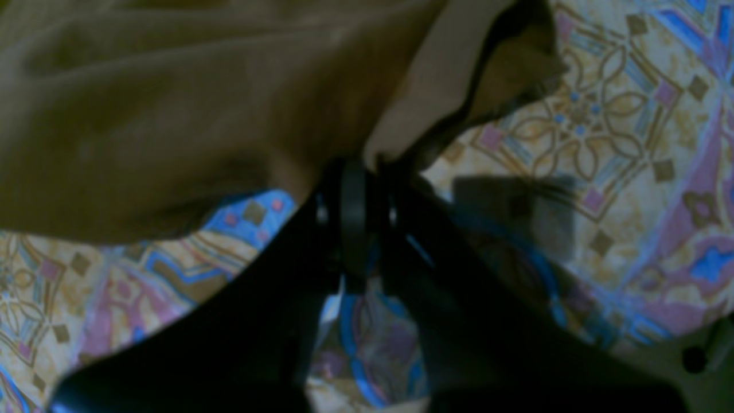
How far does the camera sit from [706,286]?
0.390ft

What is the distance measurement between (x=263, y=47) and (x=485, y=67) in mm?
74

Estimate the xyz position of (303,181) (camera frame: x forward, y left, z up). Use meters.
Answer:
(0.108, 0.022, 0.009)

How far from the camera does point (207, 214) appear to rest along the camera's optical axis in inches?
4.75

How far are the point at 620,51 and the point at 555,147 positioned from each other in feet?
0.131

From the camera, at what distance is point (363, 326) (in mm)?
125

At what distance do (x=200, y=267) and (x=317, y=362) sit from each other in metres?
0.061

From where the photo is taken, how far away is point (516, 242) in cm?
12.0

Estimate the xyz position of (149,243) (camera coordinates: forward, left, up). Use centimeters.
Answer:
(12.6, 8.7, -1.5)

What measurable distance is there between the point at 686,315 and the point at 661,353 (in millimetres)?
17

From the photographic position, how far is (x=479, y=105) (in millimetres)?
107

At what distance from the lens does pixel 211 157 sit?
0.107 meters

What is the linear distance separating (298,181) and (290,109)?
0.079ft

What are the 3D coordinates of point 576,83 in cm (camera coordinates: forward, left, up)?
(11.4, -7.6, 4.5)

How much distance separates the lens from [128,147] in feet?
0.354

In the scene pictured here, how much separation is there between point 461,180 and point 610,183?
0.055 m

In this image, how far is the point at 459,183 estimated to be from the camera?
0.390ft

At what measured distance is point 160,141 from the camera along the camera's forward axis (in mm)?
108
